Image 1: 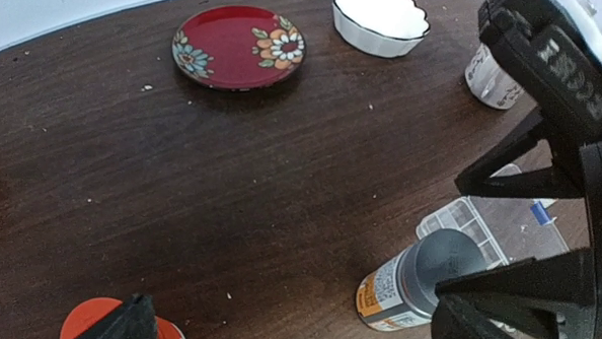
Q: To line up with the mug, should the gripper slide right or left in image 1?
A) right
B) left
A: A
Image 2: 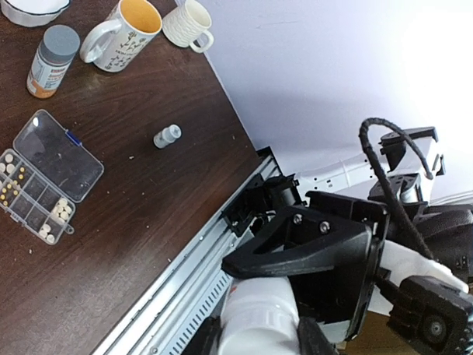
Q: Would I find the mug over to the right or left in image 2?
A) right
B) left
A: B
